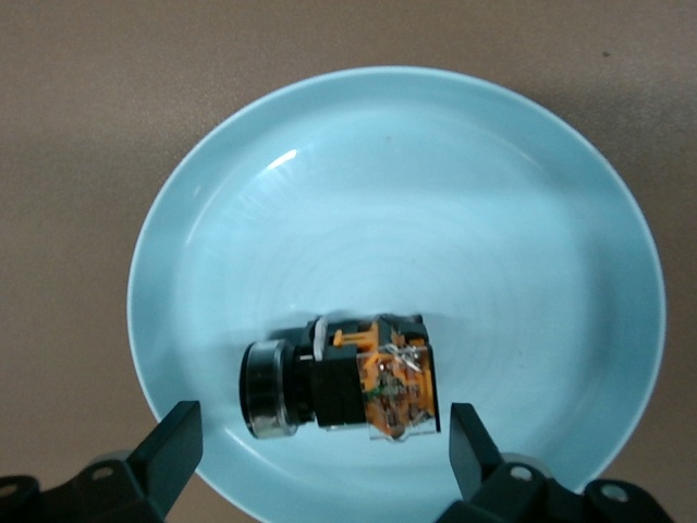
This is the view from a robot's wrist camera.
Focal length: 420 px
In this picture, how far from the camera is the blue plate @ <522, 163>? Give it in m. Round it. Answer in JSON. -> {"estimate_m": 0.14}
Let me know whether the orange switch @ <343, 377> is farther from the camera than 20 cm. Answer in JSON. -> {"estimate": false}
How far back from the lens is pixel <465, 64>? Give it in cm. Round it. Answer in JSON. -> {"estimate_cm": 14}
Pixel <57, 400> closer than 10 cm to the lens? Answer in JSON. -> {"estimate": false}
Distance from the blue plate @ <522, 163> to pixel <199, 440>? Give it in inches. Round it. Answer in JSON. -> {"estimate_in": 6}
